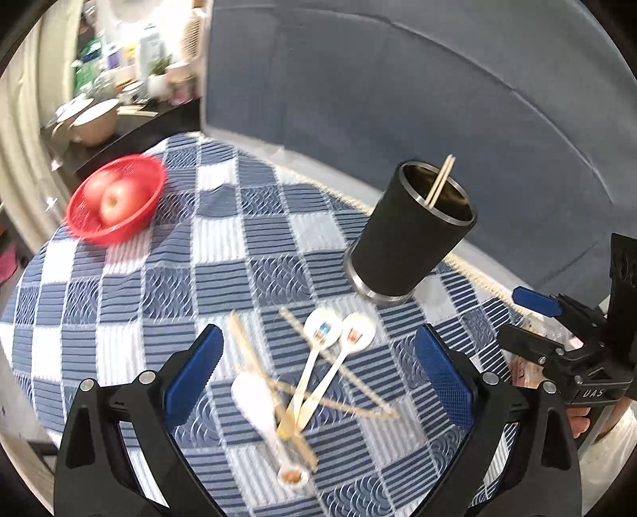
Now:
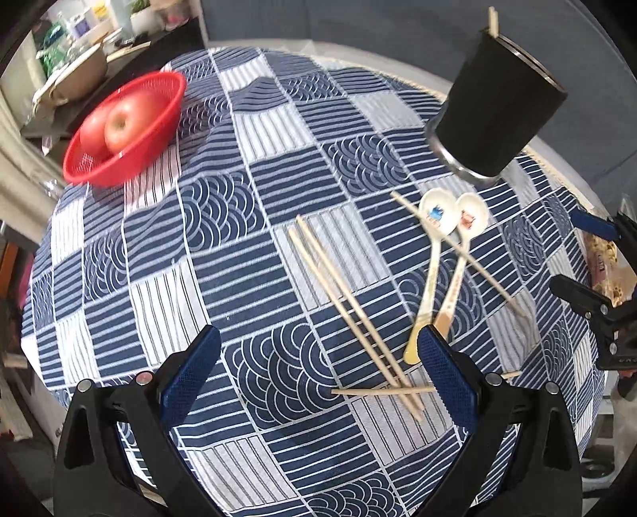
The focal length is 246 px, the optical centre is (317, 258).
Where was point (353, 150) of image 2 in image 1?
[273, 268]
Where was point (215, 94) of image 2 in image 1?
[189, 190]
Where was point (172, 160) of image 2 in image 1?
[145, 242]
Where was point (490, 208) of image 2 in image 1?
[385, 326]
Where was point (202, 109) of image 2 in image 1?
[176, 201]
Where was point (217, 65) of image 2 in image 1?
[200, 157]
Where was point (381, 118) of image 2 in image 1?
[308, 239]
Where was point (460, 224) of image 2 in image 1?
[344, 340]
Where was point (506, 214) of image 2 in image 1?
[403, 332]
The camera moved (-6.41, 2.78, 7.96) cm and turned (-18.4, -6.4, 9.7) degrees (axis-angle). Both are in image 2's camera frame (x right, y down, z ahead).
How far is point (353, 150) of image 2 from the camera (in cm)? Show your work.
Match in image 1: (273, 268)
Lens distortion: too large to triangulate
Depth: about 23.0 cm
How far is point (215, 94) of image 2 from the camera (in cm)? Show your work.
Match in image 1: (189, 190)
Lens distortion: too large to triangulate
Depth: about 25.1 cm
